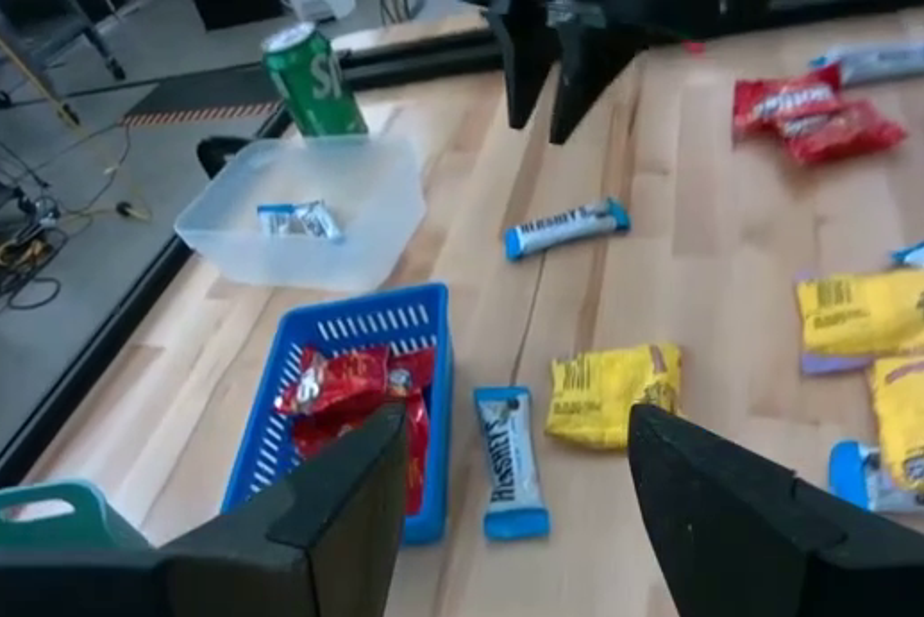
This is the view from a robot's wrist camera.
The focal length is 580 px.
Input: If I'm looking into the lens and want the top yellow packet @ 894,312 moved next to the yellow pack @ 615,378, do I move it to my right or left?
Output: right
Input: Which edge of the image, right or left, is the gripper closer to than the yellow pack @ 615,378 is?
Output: left
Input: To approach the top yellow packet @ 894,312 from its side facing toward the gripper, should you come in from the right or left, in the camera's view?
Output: left
